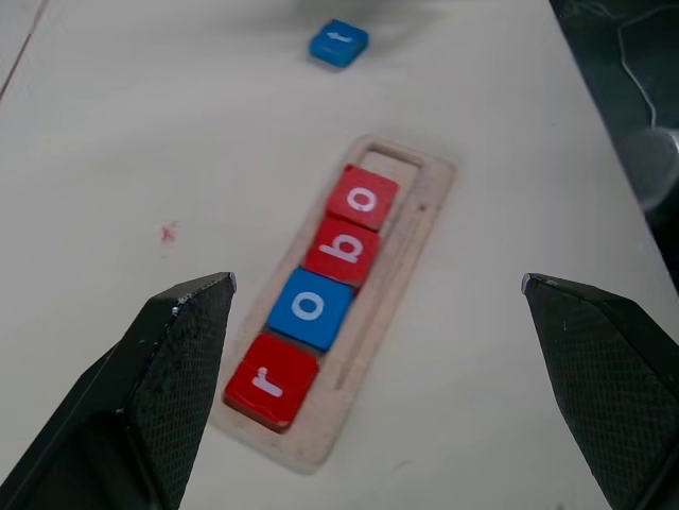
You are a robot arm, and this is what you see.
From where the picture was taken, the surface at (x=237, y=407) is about 17.1 centimeters away.
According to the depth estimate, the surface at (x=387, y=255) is 20.9 centimeters from the camera.
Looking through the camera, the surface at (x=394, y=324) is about 19.3 centimeters away.
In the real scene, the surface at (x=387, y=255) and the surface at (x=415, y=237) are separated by 1.8 centimeters, point to point.
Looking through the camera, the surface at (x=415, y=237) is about 21.4 centimeters away.
